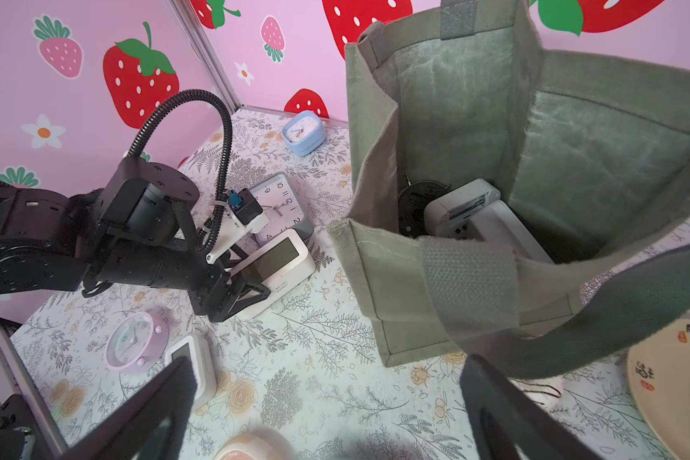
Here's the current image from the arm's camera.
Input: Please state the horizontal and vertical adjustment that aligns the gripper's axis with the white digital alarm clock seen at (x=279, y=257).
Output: 3.1 inches left, 6.2 inches down
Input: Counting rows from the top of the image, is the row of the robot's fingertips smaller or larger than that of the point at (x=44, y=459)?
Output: smaller
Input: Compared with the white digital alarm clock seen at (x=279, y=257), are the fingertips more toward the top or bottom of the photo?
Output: bottom
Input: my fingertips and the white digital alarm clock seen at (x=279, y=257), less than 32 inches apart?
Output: yes
